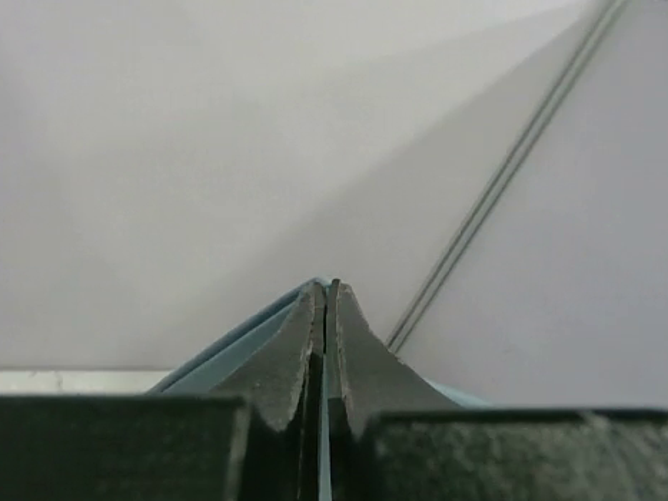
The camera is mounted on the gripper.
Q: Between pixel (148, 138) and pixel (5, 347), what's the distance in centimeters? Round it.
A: 38 centimeters
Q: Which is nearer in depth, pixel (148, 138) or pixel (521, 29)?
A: Pixel (148, 138)
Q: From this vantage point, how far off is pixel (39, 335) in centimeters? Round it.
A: 83 centimeters
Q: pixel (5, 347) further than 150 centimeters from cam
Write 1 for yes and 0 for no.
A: 0
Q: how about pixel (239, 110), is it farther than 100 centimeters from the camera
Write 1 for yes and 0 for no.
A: 0
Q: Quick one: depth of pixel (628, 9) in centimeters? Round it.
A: 96 centimeters
